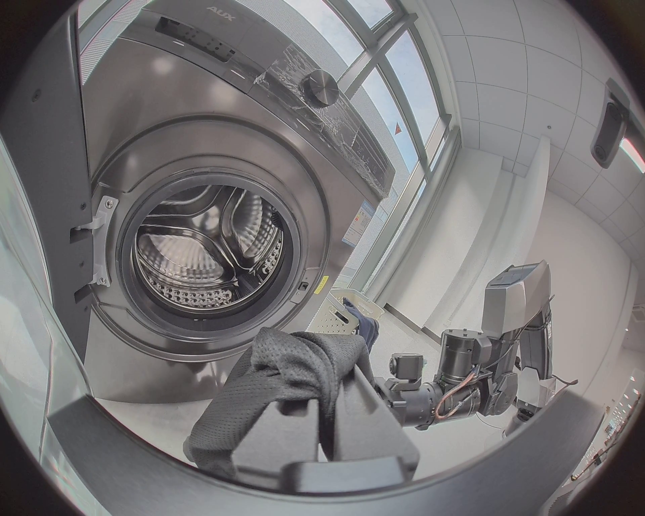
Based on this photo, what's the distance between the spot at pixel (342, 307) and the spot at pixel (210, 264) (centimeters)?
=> Straight line: 54.7cm.
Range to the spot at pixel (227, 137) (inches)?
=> Its depth is about 7.2in.
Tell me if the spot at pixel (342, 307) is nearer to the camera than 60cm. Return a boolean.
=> False
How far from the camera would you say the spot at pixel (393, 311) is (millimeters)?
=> I'd say 2215mm.
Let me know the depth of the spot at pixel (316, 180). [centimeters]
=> 29.1cm.
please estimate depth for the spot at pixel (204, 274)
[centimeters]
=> Roughly 51.8cm.
